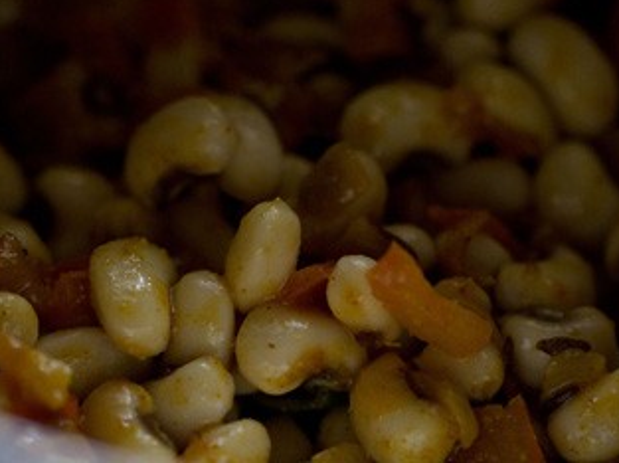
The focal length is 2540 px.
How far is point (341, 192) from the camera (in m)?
0.226
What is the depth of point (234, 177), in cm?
22.9
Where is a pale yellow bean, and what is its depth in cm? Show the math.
Pixel: (406, 123)
Edge pixels: (343, 115), (467, 131)
Size in pixels = sqrt((467 - 343)**2 + (131 - 115)**2) = 125 px
Real size ~ 1.2 cm
Depth = focal length * real size / size in pixels = 2540 * 1.2 / 125 = 24.4 cm
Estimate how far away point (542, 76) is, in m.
0.241
